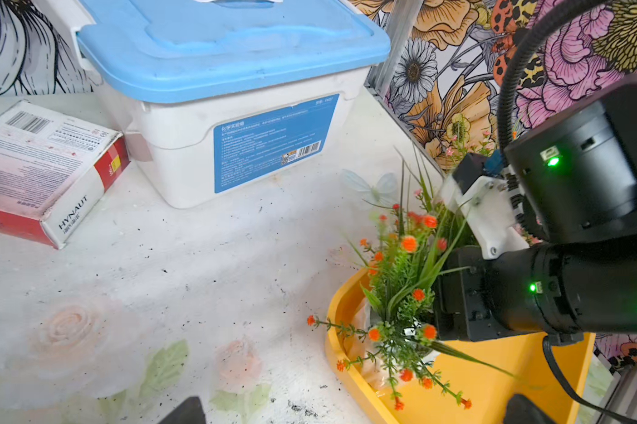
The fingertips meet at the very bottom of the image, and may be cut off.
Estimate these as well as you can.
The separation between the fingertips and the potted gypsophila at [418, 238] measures 14 cm.
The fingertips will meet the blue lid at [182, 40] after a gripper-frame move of 15 cm left, 11 cm up and 24 cm forward.
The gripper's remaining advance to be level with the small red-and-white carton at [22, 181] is 22 cm.
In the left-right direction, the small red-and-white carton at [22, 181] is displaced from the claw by 32 cm left.
